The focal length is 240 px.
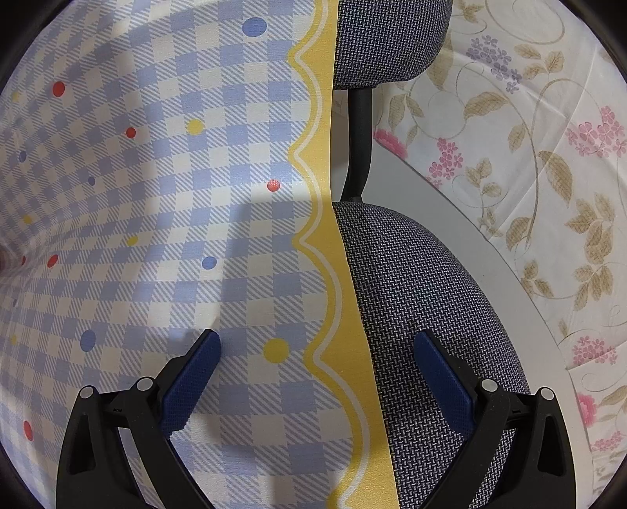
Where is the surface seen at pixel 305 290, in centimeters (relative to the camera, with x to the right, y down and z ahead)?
(-0.6, 1.2, 13.1)

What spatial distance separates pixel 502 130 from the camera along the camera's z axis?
0.551 feet

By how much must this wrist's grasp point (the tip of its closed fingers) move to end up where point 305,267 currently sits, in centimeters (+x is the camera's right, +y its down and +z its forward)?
(-0.8, -3.7, 1.1)

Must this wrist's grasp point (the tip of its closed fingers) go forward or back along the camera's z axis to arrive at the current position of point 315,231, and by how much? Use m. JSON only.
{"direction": "forward", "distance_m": 0.029}

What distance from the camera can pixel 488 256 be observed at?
0.237 m

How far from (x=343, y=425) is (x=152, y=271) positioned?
143 millimetres

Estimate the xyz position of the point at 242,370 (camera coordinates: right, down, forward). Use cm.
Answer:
(-3.5, 4.9, 10.4)

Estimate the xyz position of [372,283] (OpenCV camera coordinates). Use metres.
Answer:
(0.032, 0.009, 0.135)

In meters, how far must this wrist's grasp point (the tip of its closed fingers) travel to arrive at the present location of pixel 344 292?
0.027

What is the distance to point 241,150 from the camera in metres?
0.156

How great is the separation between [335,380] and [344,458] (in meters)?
0.038

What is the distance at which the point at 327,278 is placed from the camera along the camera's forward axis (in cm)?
13.5

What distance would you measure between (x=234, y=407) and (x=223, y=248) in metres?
0.097

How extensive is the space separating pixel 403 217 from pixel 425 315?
0.275ft

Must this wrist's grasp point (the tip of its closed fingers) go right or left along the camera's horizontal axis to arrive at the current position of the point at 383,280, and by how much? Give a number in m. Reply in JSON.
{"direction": "right", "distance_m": 0.038}

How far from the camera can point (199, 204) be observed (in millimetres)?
166

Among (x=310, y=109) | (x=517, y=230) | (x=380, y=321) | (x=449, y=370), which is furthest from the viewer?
(x=517, y=230)

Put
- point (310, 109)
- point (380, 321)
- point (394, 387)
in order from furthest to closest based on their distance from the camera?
1. point (310, 109)
2. point (380, 321)
3. point (394, 387)

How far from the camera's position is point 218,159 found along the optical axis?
6.17 inches

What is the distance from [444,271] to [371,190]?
18.1 centimetres

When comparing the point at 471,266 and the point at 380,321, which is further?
the point at 471,266

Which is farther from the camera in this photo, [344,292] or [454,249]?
[454,249]

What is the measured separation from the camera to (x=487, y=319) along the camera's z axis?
120mm

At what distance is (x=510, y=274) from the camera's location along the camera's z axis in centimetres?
22.6

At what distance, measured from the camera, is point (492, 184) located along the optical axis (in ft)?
0.691

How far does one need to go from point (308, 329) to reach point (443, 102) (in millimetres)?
300

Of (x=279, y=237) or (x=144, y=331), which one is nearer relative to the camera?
(x=144, y=331)
